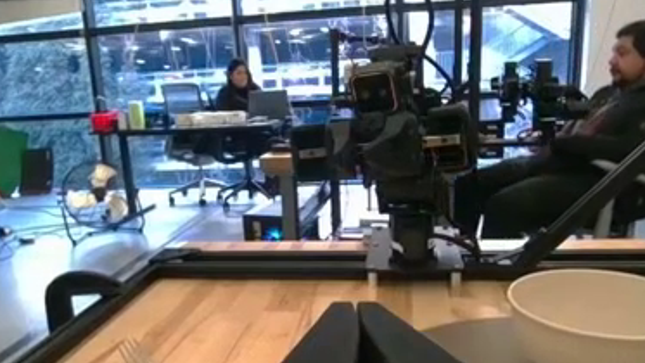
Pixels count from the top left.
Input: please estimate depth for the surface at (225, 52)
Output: roughly 188.9 in
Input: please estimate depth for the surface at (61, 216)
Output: roughly 183.8 in
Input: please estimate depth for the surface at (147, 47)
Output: roughly 192.0 in
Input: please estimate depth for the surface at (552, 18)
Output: roughly 164.2 in
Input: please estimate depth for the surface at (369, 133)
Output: roughly 23.1 in
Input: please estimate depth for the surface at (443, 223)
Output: roughly 30.3 in
